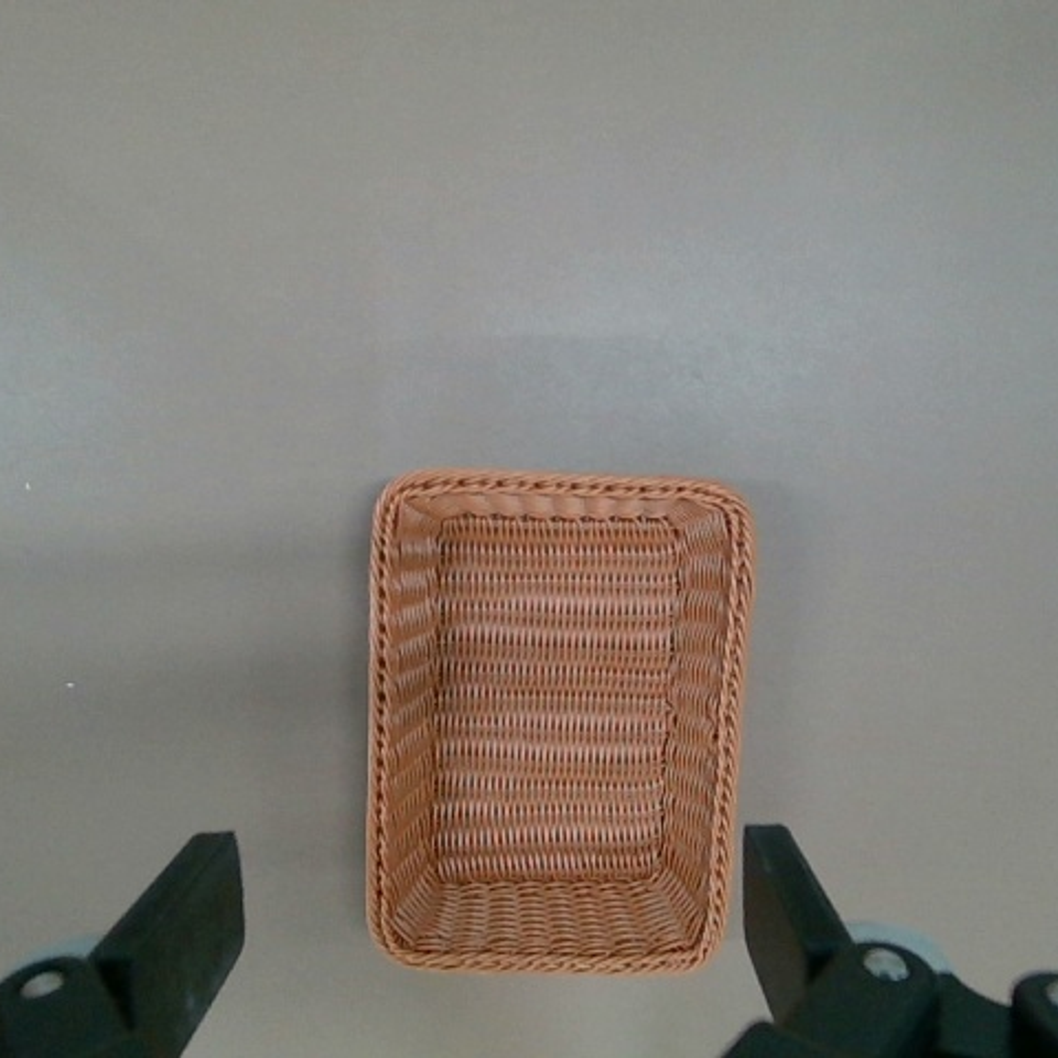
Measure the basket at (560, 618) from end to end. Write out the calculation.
True span ≈ 33.3 cm
Edge pixels: (546, 971), (565, 477)
Span in the image = √((565 − 546)² + (971 − 477)²) = 494 px
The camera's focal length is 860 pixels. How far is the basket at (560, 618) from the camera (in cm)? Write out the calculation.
Distance = focal length × true span / span in the image = 860 × 33.3 / 494 = 58.0 cm
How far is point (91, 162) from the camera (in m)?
0.56
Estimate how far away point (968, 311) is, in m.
0.59
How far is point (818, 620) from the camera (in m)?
0.61
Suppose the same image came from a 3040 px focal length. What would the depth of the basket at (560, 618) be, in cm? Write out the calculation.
Distance = focal length × true span / span in the image = 3040 × 33.3 / 494 = 204.9 cm
